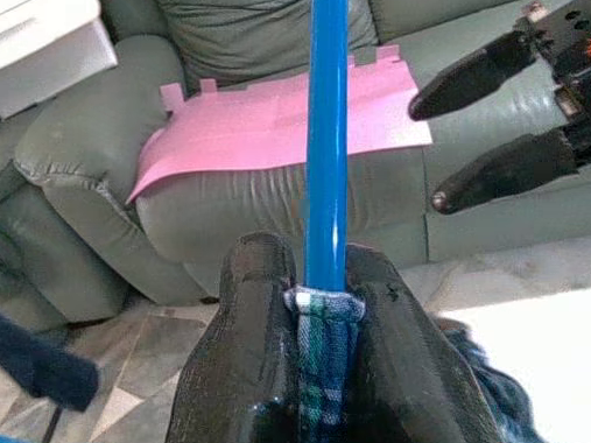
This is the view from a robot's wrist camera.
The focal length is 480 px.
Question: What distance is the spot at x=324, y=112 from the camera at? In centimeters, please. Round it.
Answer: 8

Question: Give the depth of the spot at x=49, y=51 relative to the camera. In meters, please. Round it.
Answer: 0.99

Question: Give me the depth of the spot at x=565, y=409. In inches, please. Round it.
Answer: 33

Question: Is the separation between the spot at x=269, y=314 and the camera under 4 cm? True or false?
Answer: false

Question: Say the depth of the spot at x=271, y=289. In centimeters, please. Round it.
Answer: 7

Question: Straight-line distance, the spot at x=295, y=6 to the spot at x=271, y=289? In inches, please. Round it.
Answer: 49

